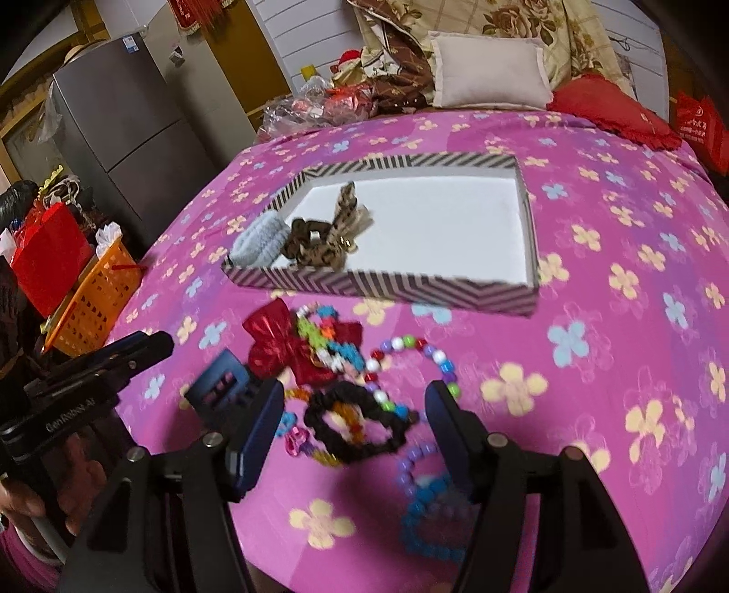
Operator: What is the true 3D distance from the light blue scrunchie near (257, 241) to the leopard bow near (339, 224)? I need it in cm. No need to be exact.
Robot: 10
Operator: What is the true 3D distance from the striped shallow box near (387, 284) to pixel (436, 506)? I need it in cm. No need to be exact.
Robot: 16
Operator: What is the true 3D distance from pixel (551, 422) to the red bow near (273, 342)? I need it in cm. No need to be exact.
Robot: 22
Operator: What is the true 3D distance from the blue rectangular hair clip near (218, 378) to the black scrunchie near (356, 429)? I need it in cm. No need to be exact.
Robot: 12
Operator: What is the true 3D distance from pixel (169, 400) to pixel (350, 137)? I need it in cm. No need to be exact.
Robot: 66
